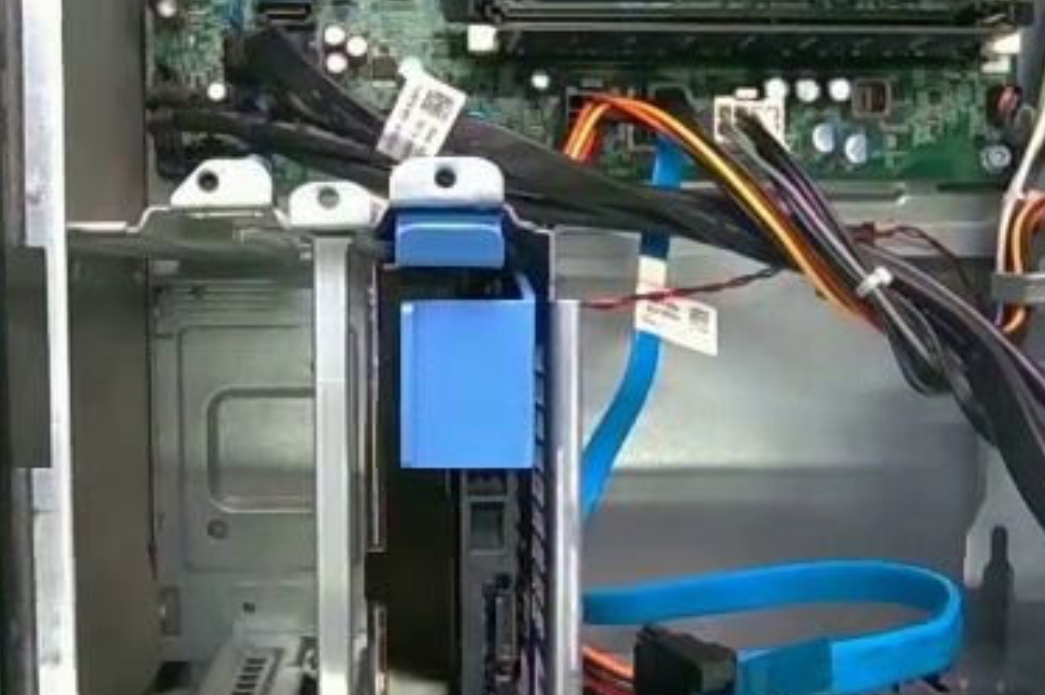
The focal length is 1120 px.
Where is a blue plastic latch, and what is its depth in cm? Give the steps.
Pixel: (466, 348)
Edge pixels: (469, 301), (469, 466)
Apparent span = 466 − 301 = 165 px
True span ≈ 2.6 cm
Distance = focal length × true span / apparent span = 1120 × 2.6 / 165 = 17.6 cm
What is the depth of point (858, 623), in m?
0.341
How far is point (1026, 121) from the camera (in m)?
0.314
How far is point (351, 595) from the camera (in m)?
0.178
